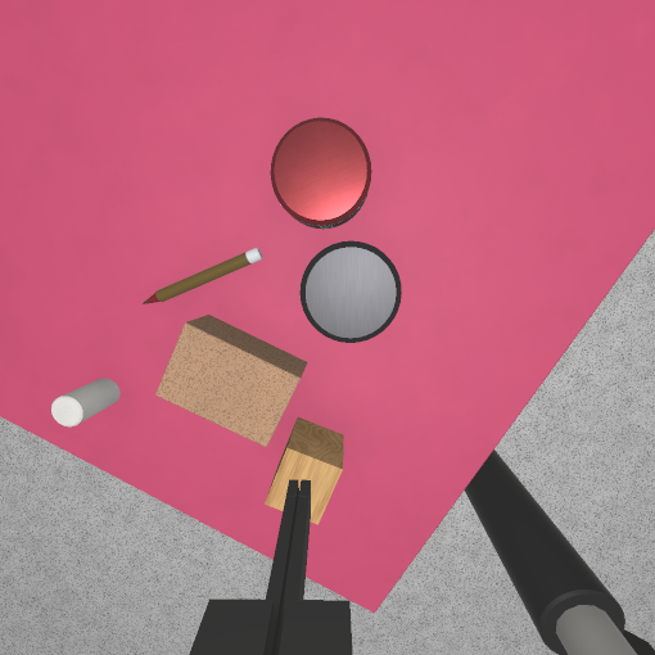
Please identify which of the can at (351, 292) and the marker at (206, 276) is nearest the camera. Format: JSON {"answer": "can"}
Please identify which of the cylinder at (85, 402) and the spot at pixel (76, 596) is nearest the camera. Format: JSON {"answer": "cylinder at (85, 402)"}
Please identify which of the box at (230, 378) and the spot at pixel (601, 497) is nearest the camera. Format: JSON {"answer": "box at (230, 378)"}
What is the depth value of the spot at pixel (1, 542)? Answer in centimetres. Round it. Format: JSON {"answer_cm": 139}
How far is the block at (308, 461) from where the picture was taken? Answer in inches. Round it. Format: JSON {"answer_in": 12}
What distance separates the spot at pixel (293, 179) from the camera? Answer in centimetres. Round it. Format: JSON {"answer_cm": 31}
